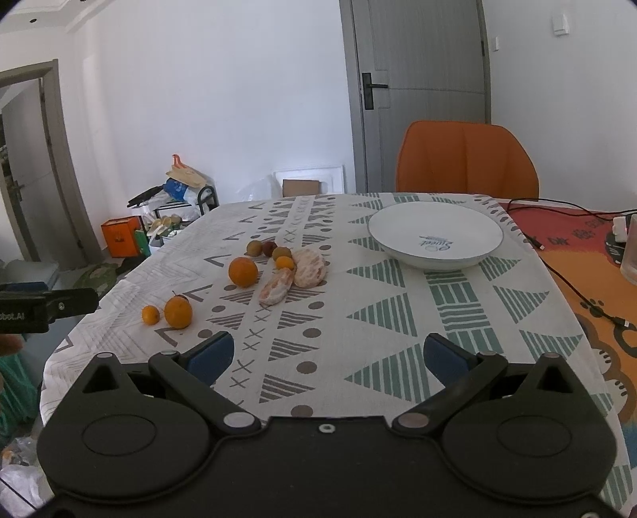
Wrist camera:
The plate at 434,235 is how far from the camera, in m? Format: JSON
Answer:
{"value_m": 0.47}
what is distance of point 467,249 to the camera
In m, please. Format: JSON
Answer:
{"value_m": 0.41}
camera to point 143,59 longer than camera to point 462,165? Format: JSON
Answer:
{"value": true}
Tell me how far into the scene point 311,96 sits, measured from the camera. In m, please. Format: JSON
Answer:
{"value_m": 1.66}
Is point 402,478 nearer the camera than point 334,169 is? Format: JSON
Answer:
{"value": true}
